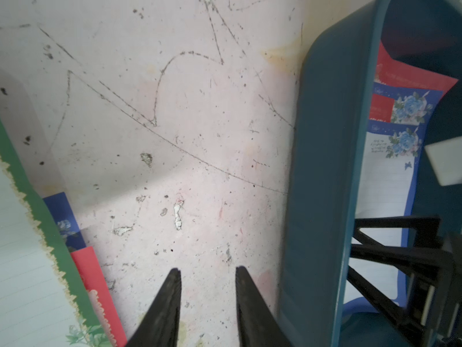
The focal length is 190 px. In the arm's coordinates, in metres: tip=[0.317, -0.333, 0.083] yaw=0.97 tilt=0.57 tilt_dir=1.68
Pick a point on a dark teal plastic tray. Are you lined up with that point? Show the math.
Dark teal plastic tray: pixel (430, 35)
Where the gripper would land: (172, 228)
Offset right in the picture ≈ 0.257 m
Offset up in the picture ≈ 0.165 m
Picture right, in the arm's axes = (cos(yaw), sin(yaw)) = (cos(0.97), sin(0.97)) = (0.565, 0.825)
Picture up, in the arm's axes = (-sin(yaw), cos(yaw)) = (-0.825, 0.565)
Move = offset right · picture right + offset up · picture up = 0.257 · (0.565, 0.825) + 0.165 · (-0.825, 0.565) = (0.009, 0.305) m
Target = tip + move = (0.317, -0.333) + (0.009, 0.305) = (0.326, -0.028) m
Length of the move = √(0.009² + 0.305²) = 0.305 m
Lined up (within 0.02 m)? 0.305 ≥ 0.02, so no
